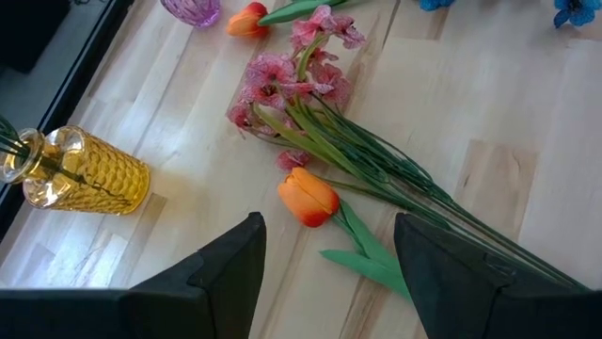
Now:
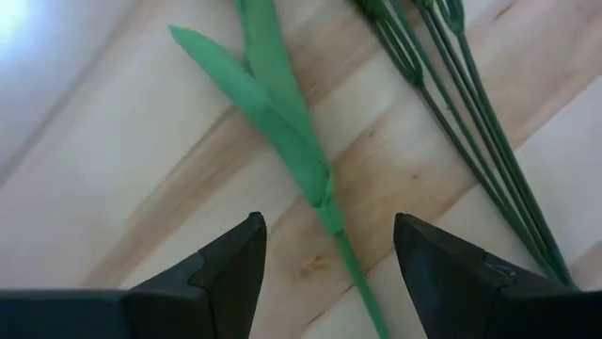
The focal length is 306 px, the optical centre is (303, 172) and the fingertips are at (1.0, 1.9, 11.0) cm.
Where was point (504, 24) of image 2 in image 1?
[470, 186]
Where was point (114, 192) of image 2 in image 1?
out of view
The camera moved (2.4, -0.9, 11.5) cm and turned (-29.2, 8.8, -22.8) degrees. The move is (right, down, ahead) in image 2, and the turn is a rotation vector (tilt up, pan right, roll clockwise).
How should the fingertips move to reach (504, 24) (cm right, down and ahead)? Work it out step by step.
Same point in image 1: (470, 186)
Lens distortion: small
With the camera's turn undone = (470, 186) rotated by (29.2, -8.8, 22.8) degrees = (434, 86)
Shift in x = 434 - 504 = -70 px
Pixels from centre = 434 - 303 = 131 px
Depth = (focal length * move right - pixels from centre * move ahead) / shift = (306 * 2.4 - 131 * 11.5) / (-70) = (734.4 - 1506.5) / (-70) = -772.1 / (-70) = 11.0 cm
Right of the camera = (x - centre x) * depth / focal length = (504 - 303) * 11.0 / 306 = 7.2 cm
Down from the camera = (y - centre y) * depth / focal length = (24 - 172) * 11.0 / 306 = -5.3 cm
From the fingertips = (right, down, depth) - fingertips = (7.2, -5.3, 11.0) - (1.0, 1.9, 11.0) = (6.2, -7.2, 0.0) cm
Would closing now pinch that exact spot? no
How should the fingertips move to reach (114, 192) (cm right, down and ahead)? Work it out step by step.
Same point in image 1: out of view, so can't triangulate
Depth by eye: about 12.8 cm
Right of the camera = (x - centre x) * depth / focal length = (114 - 303) * 12.8 / 306 = -7.9 cm
Down from the camera = (y - centre y) * depth / focal length = (192 - 172) * 12.8 / 306 = 0.8 cm
From the fingertips = (right, down, depth) - fingertips = (-7.9, 0.8, 12.8) - (1.0, 1.9, 11.0) = (-8.9, -1.1, 1.8) cm
Would closing now pinch that exact spot? no
